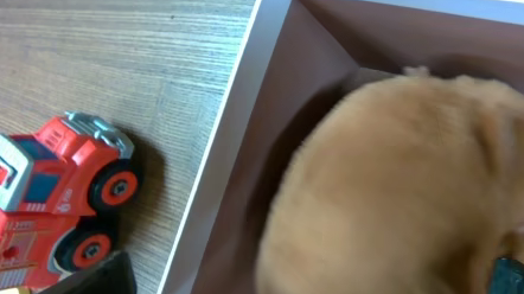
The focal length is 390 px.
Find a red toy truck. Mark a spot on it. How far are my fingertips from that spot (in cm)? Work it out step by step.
Where the fingertips would meet: pixel (318, 271), depth ≈ 9.5 cm
Red toy truck: pixel (31, 230), depth ≈ 19.7 cm
Forward = object depth - fingertip depth = 19.7 - 9.5 = 10.2 cm
Right of the fingertips ≈ -14.9 cm
Down from the fingertips ≈ 1.7 cm
Distance = √(forward² + right² + down²) = √(10.2² + (-14.9)² + 1.7²) = 18.1 cm
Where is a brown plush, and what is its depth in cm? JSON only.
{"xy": [429, 167], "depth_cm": 10.6}
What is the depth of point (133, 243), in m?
0.232
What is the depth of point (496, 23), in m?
0.097
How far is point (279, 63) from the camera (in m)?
0.121
